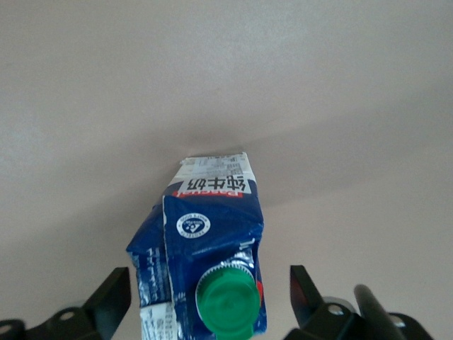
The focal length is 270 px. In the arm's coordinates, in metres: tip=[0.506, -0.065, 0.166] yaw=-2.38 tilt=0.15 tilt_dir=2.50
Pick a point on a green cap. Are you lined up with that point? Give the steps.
Green cap: pixel (228, 305)
Going straight down, the gripper lands at: (210, 270)
Offset right in the picture ~ 0.009 m
Offset up in the picture ~ 0.005 m (measured in the arm's xy plane; from this camera angle, the point appears below the landing spot)
Picture right, in the arm's axes = (cos(yaw), sin(yaw)) = (cos(-2.38), sin(-2.38)) = (-0.724, -0.690)
Picture up, in the arm's axes = (-sin(yaw), cos(yaw)) = (0.690, -0.724)
Move = offset right * picture right + offset up * picture up = 0.009 * (-0.724, -0.690) + 0.005 * (0.690, -0.724) = (-0.003, -0.010) m
Target = tip + move = (0.506, -0.065) + (-0.003, -0.010) = (0.503, -0.075) m
Distance to move = sqrt((-0.003)**2 + (-0.010)**2) = 0.010 m
Lined up (within 0.02 m)? 0.010 < 0.02, so yes
